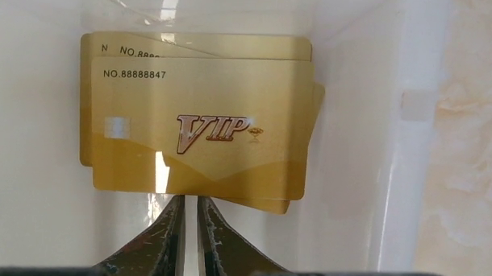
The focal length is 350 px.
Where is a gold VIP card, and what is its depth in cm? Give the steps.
Position in the image: (201, 119)
Edges: (92, 125), (310, 130)
Size in pixels = √((310 − 92)² + (130 − 125)²) = 218 px
True size ≈ 8.5 cm
Distance from the camera = focal length × true size ÷ size in pixels = 350 × 8.5 ÷ 218 = 13.6 cm
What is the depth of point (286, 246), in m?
0.167
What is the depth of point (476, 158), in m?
0.155
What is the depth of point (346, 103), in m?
0.156
